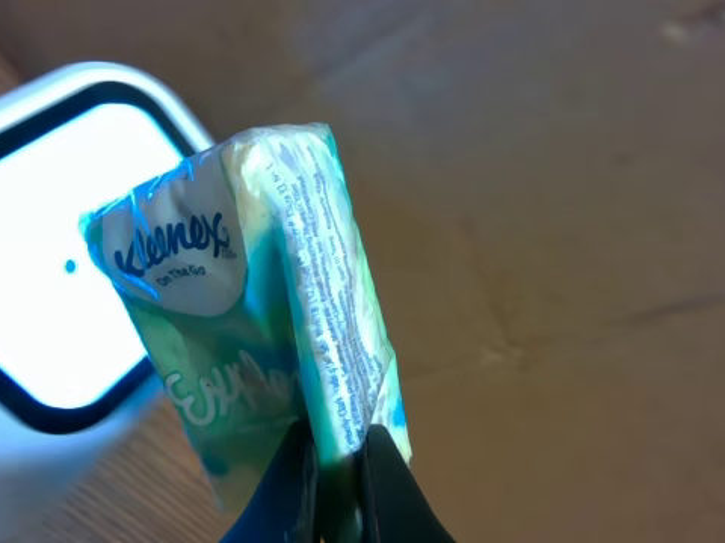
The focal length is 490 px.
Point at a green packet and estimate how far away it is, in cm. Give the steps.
Location: (227, 246)
Edge pixels: (193, 157), (350, 488)
Span in pixels = sqrt((350 - 193)^2 + (488 - 157)^2) = 366 px
True span ≈ 6.0 cm
Depth = focal length * true span / span in pixels = 490 * 6.0 / 366 = 8.0 cm
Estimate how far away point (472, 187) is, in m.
0.196
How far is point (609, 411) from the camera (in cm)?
24.1
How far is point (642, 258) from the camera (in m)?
0.190
